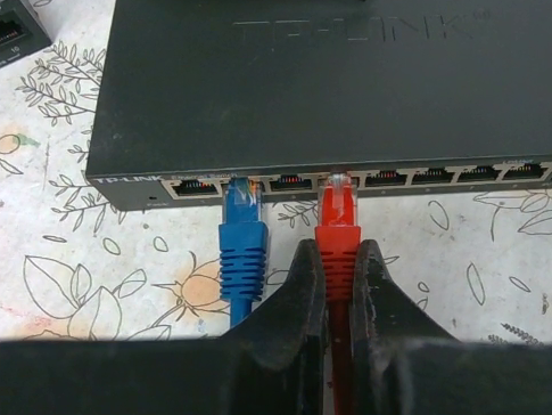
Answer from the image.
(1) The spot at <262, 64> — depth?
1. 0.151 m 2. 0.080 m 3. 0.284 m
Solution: 1
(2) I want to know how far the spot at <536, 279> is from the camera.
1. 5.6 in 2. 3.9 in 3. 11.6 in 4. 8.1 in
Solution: 1
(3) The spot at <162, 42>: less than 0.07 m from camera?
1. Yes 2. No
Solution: 2
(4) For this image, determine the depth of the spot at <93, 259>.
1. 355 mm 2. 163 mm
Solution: 2
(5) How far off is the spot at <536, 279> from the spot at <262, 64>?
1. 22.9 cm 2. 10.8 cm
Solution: 2
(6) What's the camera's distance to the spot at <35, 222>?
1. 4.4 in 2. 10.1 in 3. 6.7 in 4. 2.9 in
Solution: 3
